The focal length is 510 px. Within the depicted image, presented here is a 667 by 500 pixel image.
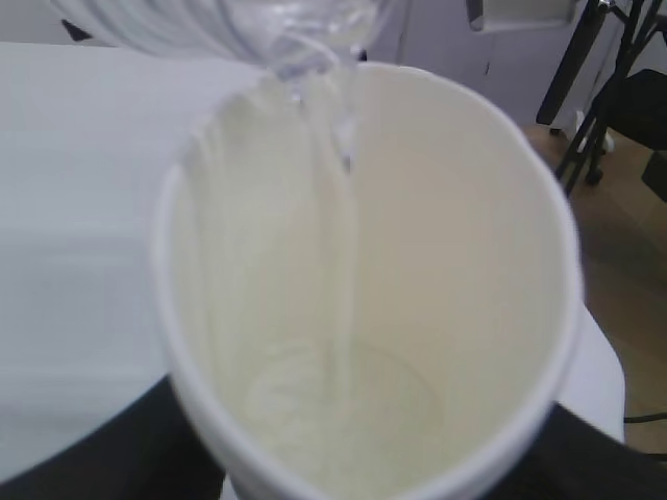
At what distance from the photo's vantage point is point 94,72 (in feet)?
1.46

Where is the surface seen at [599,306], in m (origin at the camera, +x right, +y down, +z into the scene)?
(0.578, 0.160, 1.123)

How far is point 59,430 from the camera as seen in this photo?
0.19 m

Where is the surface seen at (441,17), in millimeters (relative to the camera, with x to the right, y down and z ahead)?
(296, -595, 1421)

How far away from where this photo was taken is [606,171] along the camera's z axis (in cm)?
160.8

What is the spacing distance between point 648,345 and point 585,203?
508 millimetres

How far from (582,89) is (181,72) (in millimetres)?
1465

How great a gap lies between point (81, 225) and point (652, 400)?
102.6cm

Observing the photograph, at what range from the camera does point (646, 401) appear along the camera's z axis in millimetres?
942

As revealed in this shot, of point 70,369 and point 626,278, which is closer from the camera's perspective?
point 70,369

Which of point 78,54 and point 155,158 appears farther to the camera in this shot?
point 78,54

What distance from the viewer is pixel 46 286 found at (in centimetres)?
24.3

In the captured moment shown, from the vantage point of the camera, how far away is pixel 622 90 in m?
1.19

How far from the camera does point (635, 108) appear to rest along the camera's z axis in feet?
3.67

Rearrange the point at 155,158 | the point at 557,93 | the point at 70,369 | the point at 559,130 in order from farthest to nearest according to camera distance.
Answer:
1. the point at 559,130
2. the point at 557,93
3. the point at 155,158
4. the point at 70,369

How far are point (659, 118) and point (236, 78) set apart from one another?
39.82 inches

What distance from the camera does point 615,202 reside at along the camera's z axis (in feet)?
4.82

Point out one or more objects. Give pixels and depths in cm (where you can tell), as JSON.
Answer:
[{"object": "paper cup", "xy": [460, 239]}, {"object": "dark stand", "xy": [610, 95], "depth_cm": 109.9}]
